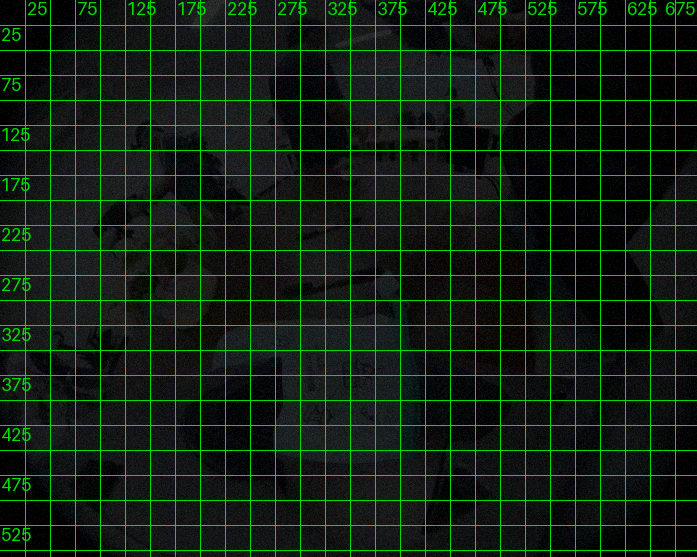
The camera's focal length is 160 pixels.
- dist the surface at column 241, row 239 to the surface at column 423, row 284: 0.448 m
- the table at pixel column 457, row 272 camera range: 0.216 m
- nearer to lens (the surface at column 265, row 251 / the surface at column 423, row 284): The surface at column 423, row 284
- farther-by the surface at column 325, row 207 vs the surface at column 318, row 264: 0.135 m
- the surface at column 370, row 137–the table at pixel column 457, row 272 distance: 1.743 m
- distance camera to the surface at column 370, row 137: 1.309 m
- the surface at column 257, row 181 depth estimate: 2.810 m
